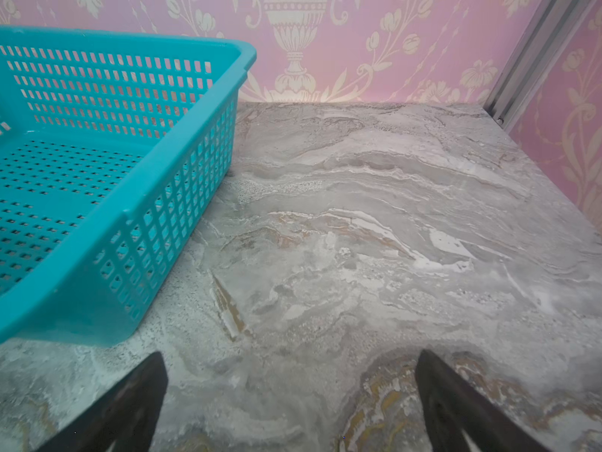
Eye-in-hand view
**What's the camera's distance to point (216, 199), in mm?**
249 millimeters

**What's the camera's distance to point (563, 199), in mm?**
273 millimeters

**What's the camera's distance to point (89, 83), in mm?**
268 millimeters

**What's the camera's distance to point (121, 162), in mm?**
282 millimeters

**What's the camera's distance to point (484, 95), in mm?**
424 millimeters

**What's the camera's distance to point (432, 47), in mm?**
376 millimeters

